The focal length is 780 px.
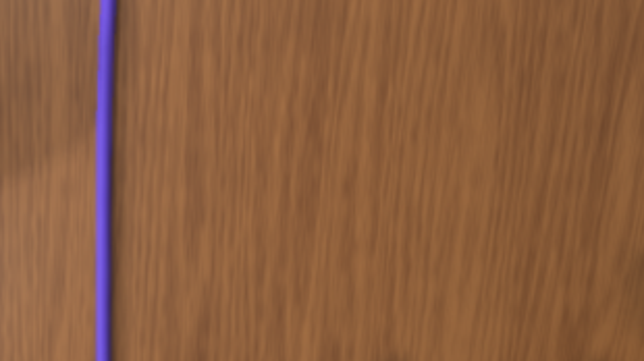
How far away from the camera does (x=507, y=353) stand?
0.39 metres

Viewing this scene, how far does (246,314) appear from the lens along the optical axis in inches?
14.67

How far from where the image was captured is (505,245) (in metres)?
0.37

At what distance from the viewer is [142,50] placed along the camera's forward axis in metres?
0.34

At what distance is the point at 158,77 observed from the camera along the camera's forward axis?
0.34m

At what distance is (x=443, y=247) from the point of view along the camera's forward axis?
370 mm

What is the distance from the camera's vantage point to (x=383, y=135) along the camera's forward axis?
0.35 meters

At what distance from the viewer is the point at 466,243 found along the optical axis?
370 mm

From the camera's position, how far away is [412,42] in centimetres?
34.3
